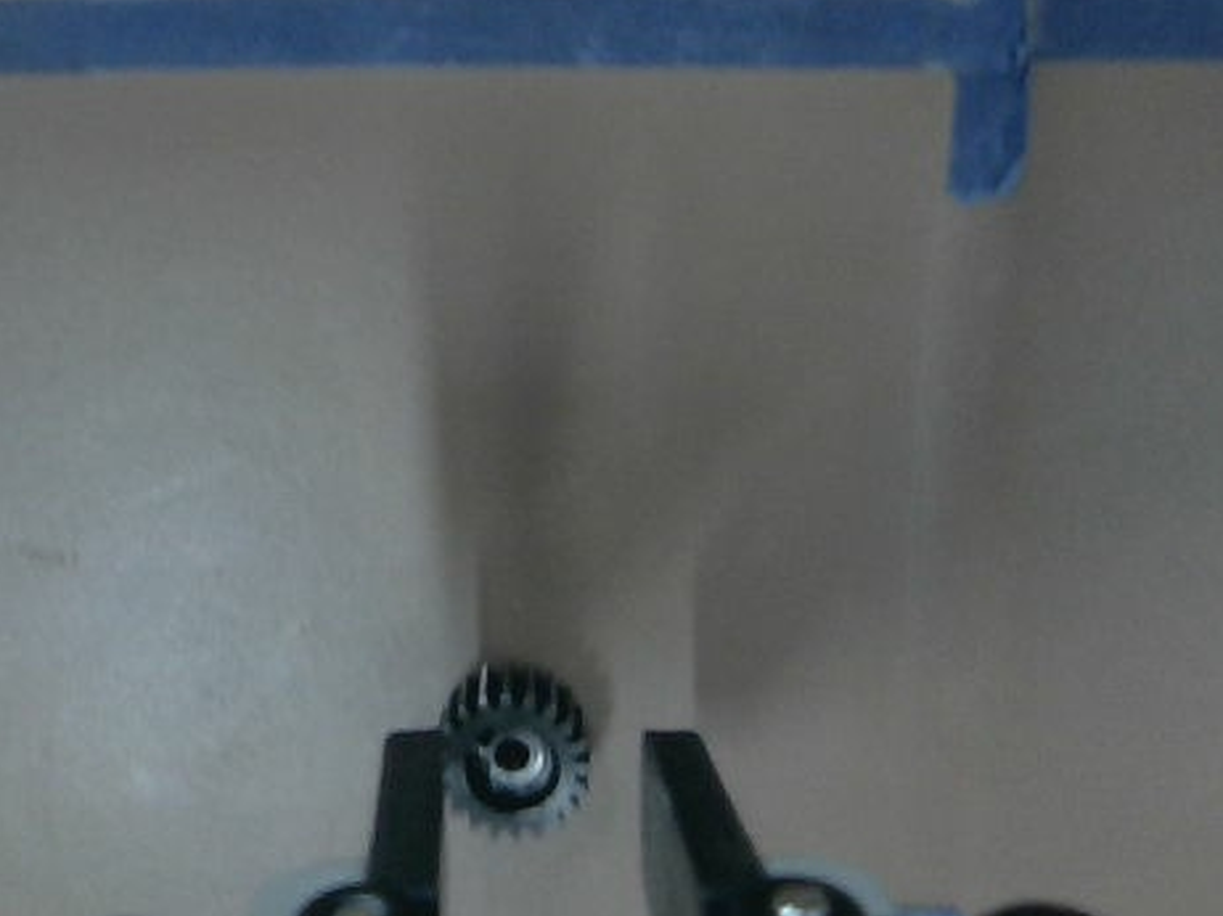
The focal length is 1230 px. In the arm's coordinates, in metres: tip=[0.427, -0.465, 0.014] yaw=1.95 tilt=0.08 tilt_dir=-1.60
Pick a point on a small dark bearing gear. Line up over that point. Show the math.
Small dark bearing gear: at (517, 761)
Going straight down, the gripper lands at: (540, 763)
Gap right in the picture ~ -0.003 m
Gap up in the picture ~ 0.000 m
Picture right, in the arm's axes = (cos(yaw), sin(yaw)) = (cos(1.95), sin(1.95)) = (-0.370, 0.929)
Picture up, in the arm's axes = (-sin(yaw), cos(yaw)) = (-0.929, -0.370)
Move = gap right * picture right + gap up * picture up = -0.003 * (-0.370, 0.929) + 0.000 * (-0.929, -0.370) = (0.001, -0.003) m
Goal = tip + move = (0.427, -0.465) + (0.001, -0.003) = (0.428, -0.468) m
Distance to move = sqrt(0.001**2 + (-0.003)**2) = 0.003 m
Already lined up (within 0.02 m)? 0.003 < 0.02, so yes
